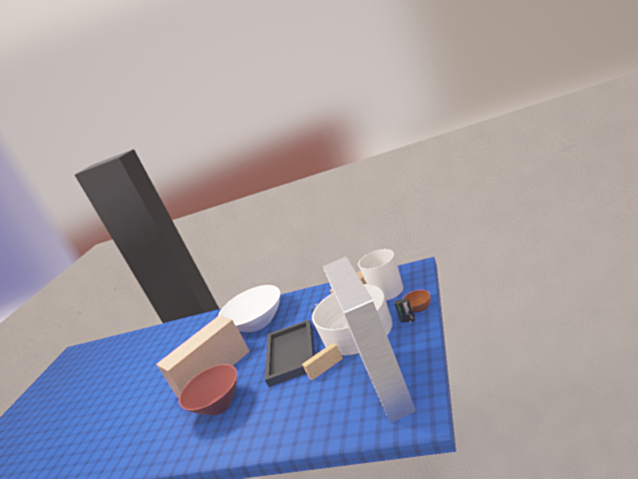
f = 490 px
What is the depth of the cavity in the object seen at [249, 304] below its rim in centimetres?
~5.1 cm
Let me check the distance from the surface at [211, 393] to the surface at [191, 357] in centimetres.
~8.8 cm
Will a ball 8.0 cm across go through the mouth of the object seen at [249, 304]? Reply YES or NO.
YES
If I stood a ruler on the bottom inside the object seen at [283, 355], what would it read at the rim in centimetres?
~1.2 cm
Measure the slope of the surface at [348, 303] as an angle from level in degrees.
~1°
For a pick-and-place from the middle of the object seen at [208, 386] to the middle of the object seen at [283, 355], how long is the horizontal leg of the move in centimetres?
~18.4 cm
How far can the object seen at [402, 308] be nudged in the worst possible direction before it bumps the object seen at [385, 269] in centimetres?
~9.2 cm
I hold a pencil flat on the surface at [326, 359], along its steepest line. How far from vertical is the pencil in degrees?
~1°
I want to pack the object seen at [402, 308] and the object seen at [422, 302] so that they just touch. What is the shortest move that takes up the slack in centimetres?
~1.4 cm
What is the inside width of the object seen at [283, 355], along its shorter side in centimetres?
~8.9 cm
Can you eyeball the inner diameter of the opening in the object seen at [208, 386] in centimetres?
~12.2 cm
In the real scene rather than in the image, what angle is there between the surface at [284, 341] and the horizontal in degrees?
~0°
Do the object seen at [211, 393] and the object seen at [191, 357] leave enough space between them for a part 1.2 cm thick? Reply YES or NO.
YES
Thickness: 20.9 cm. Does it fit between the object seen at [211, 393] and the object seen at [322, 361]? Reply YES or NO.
NO
